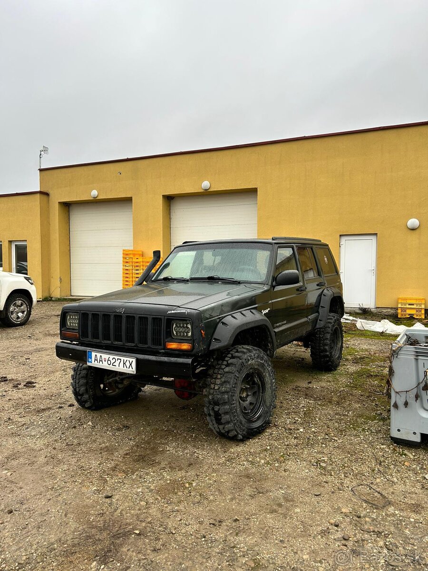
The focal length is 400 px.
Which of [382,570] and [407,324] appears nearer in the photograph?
[382,570]

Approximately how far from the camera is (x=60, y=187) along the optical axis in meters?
16.0

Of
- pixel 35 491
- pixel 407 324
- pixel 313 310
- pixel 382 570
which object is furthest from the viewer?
pixel 407 324

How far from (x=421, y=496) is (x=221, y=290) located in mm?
2227

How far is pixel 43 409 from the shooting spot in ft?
14.4

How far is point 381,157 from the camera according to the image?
11508 mm

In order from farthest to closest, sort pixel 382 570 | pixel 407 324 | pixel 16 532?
pixel 407 324, pixel 16 532, pixel 382 570

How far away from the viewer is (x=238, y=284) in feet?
13.5

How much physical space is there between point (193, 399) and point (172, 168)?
433 inches

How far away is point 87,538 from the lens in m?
2.30

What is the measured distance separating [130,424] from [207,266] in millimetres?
1860

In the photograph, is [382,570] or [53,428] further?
[53,428]

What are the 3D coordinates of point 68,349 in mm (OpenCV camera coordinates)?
(-1367, 598, 3742)

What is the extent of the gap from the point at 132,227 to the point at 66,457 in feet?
41.2

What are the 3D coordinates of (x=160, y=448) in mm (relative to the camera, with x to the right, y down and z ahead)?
(-460, 1403, 3416)

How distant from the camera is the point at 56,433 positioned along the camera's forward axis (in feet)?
12.3

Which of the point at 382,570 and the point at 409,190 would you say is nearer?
the point at 382,570

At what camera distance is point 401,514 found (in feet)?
8.13

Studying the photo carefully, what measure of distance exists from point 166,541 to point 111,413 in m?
2.15

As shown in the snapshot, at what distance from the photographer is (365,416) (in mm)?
4082

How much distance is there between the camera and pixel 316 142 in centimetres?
1215

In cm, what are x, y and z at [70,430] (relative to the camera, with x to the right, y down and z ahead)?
(-138, 140, 382)

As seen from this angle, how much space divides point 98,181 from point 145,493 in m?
14.3
